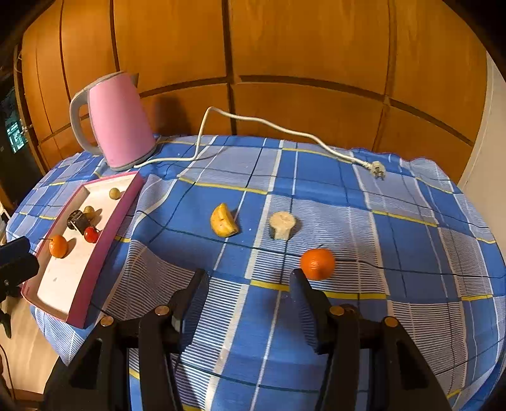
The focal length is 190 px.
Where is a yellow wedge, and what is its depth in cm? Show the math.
Pixel: (223, 220)
Opposite edges: (215, 208), (229, 237)
Size in the image = √((229 - 215)² + (237 - 208)²) = 32 px
Actual size ≈ 4.3 cm
Depth = focal length × actual size / size in the image = 190 × 4.3 / 32 = 25.5 cm
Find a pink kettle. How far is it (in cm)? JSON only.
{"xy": [115, 122], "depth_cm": 31.1}
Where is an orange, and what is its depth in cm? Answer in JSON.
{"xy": [317, 264], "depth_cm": 18.6}
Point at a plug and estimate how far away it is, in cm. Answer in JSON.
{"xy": [376, 167], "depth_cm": 33.0}
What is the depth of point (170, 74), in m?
0.380
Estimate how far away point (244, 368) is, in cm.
13.7
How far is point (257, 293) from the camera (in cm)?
19.6
